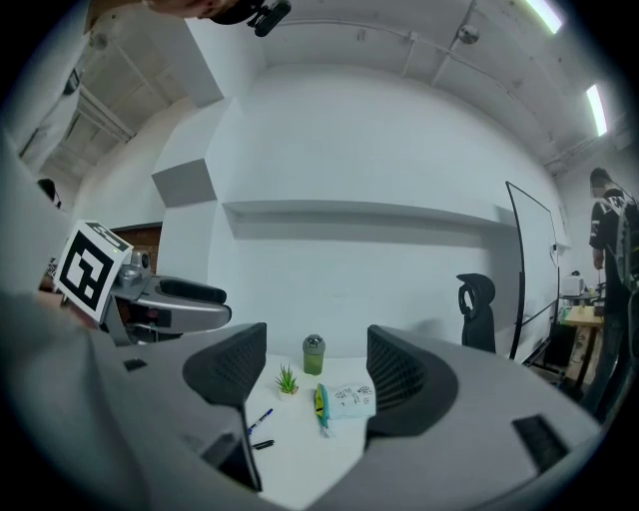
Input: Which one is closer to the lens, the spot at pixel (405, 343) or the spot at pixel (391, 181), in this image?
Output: The spot at pixel (405, 343)
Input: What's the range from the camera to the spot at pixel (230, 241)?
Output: 29.2 inches
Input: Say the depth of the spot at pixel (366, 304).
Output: 28.8 inches
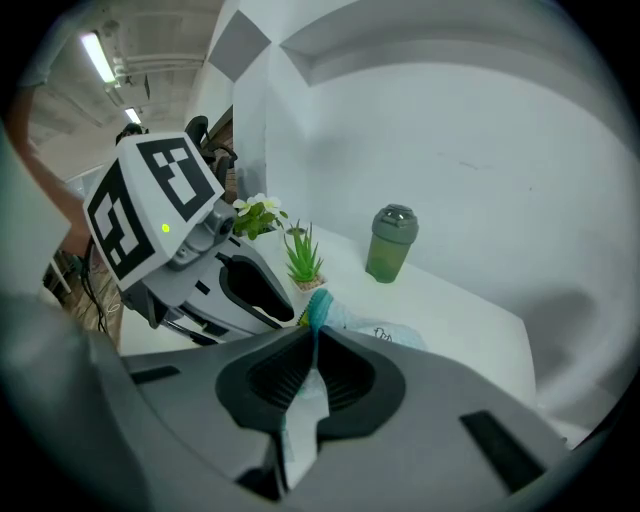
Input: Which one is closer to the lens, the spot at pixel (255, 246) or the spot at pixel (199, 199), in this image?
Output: The spot at pixel (199, 199)
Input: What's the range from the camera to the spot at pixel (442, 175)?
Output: 12.0 inches
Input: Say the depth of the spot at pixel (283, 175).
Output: 21.9 inches
